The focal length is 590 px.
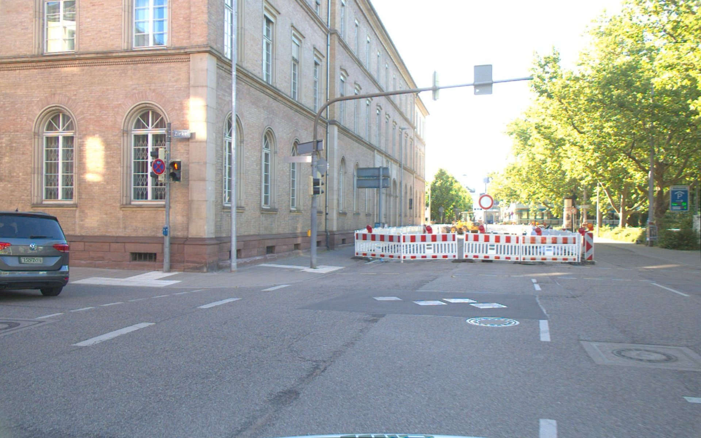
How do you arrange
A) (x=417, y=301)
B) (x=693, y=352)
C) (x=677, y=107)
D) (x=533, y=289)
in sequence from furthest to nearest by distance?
(x=677, y=107)
(x=533, y=289)
(x=417, y=301)
(x=693, y=352)

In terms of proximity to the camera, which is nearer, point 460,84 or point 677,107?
point 460,84

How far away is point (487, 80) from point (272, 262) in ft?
30.3

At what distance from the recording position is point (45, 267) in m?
10.4

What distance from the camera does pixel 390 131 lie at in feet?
147

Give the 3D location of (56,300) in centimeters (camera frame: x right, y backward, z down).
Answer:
(-553, -1087, 149)

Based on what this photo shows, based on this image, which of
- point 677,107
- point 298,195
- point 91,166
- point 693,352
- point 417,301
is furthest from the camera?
point 677,107

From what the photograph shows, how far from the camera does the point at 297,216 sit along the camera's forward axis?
79.5 feet

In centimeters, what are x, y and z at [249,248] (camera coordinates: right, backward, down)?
(-349, -1924, 102)

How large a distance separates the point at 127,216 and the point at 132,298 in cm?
624

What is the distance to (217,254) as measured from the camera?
16.8 metres

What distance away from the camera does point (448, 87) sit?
18493mm

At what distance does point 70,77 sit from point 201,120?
14.8ft

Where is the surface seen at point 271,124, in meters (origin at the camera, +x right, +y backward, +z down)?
(-3.06, -21.32, -3.13)

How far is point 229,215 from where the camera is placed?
58.9 ft

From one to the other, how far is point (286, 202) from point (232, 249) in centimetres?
521

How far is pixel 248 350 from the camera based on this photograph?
675 cm

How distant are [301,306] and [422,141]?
58.4m

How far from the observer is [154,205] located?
16795mm

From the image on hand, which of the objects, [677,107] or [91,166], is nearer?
[91,166]

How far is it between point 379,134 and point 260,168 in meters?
21.2

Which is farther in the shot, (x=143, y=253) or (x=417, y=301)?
(x=143, y=253)

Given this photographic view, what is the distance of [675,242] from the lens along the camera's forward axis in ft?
113
